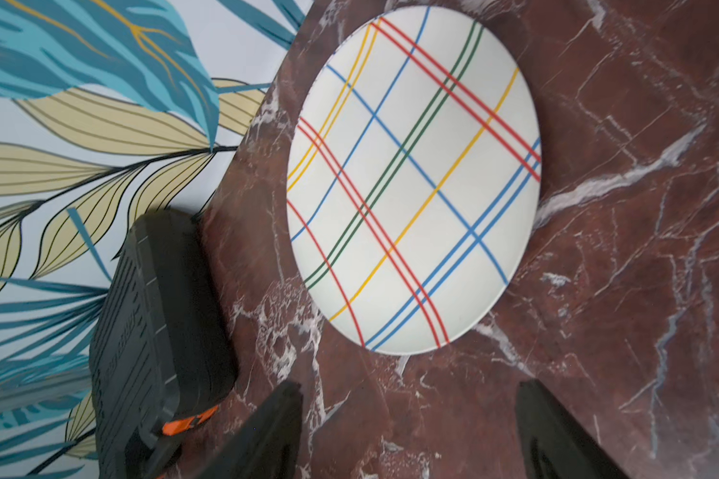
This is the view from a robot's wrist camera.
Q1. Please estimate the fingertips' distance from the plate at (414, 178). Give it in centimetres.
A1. Around 18.2 centimetres.

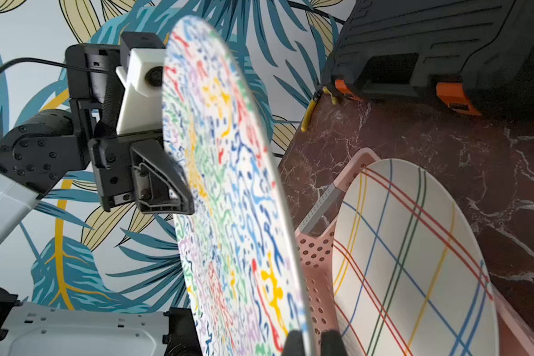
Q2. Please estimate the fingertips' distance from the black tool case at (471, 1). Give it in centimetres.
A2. Around 38.0 centimetres.

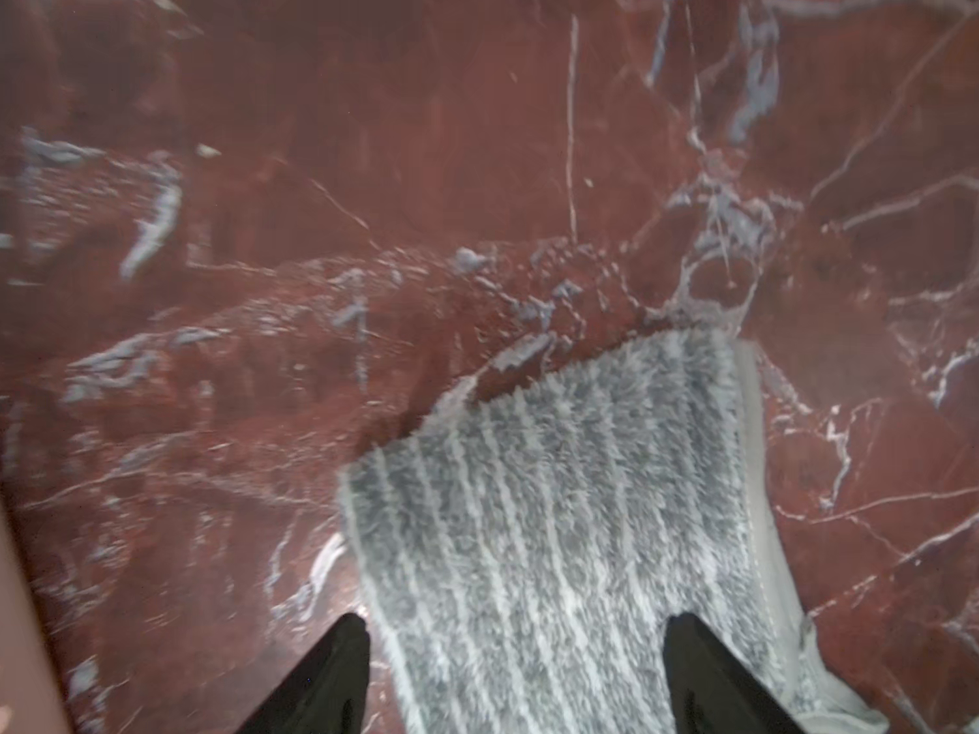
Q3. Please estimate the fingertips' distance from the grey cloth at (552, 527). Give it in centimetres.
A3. Around 4.3 centimetres.

